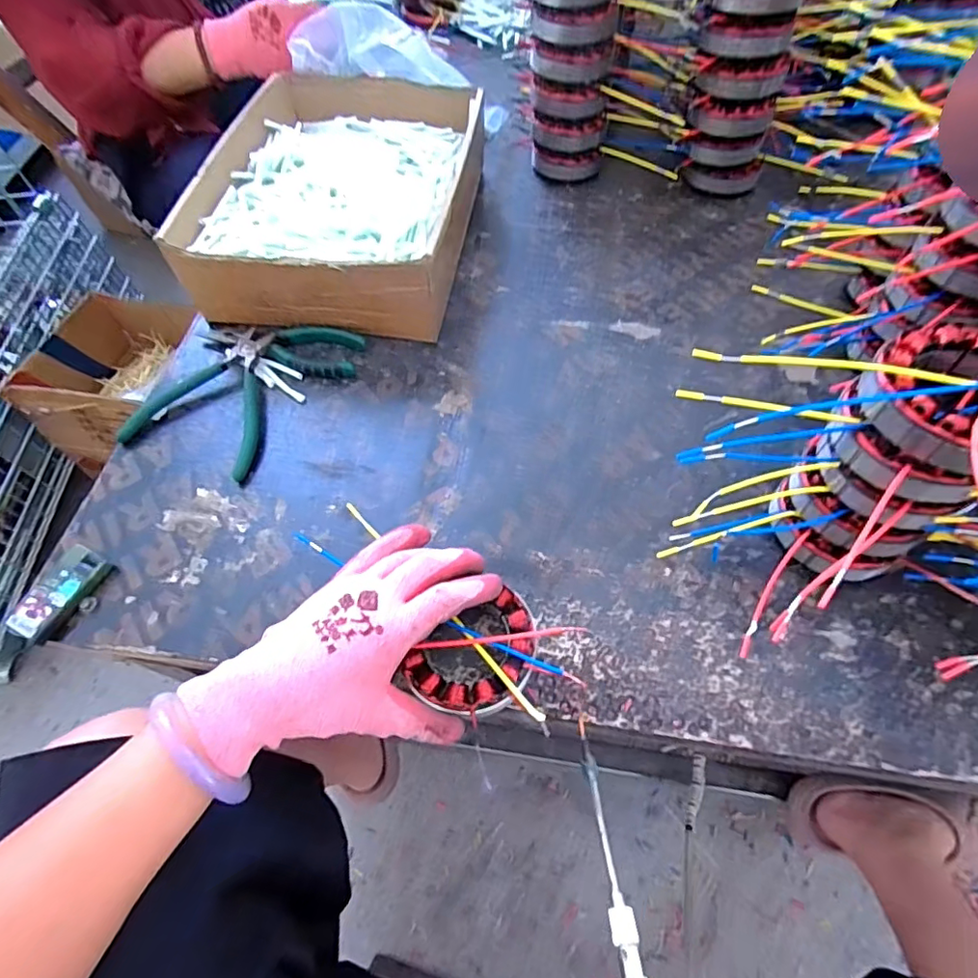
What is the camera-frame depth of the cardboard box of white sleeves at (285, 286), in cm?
58.1
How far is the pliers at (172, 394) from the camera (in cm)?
48.2
